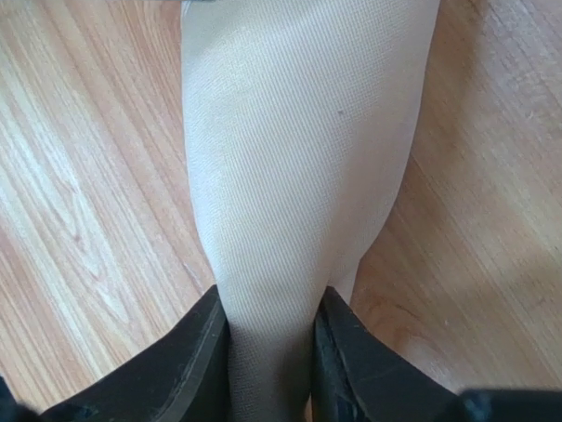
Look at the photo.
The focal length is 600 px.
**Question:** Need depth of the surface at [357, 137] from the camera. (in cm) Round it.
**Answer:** The depth is 12 centimetres.

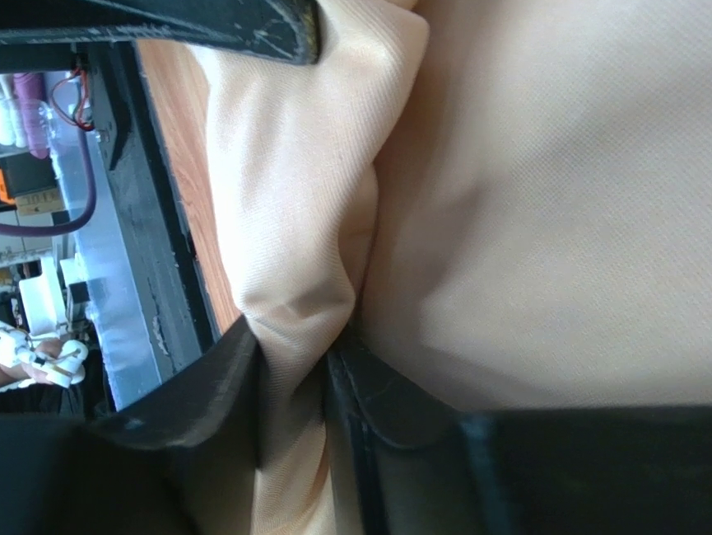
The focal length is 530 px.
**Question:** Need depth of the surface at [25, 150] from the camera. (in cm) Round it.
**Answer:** The depth is 79 centimetres.

